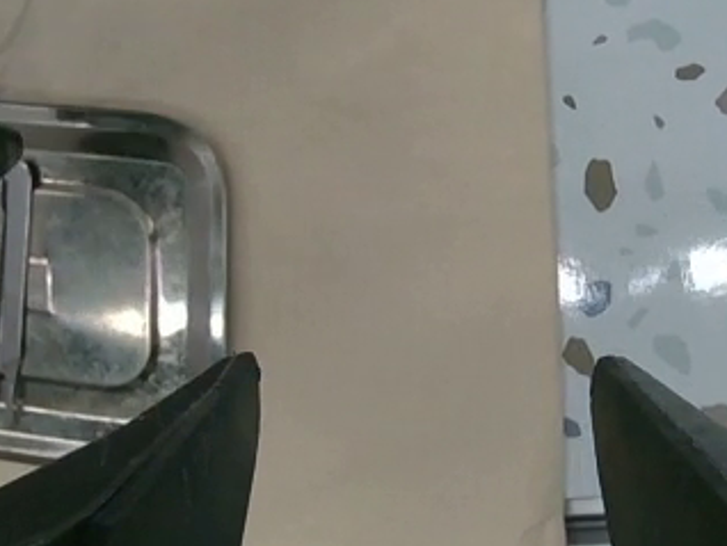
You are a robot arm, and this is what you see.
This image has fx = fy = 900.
Which has the larger distance to the camera, the spot at (x=321, y=10) or the thin metal instrument at (x=3, y=307)? Format: JSON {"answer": "thin metal instrument at (x=3, y=307)"}
Which has the larger distance to the camera, the spot at (x=97, y=478) or the spot at (x=478, y=172)? Format: JSON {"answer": "spot at (x=478, y=172)"}
i need the depth for the spot at (x=453, y=257)
Give it in millimeters. Format: JSON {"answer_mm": 364}
Is it more than 700 millimetres from the camera to the spot at (x=334, y=460)? Format: JSON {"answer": false}
Compute the depth of the spot at (x=19, y=174) in camera coordinates. Give it in millimeters. Format: JSON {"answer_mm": 402}
From where this photo was taken, how far away is the spot at (x=366, y=7), in millimeters? Format: JSON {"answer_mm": 351}
What is the direct line distance between the spot at (x=321, y=10) and the thin metal instrument at (x=3, y=307), in millimeters? Format: JSON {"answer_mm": 199}
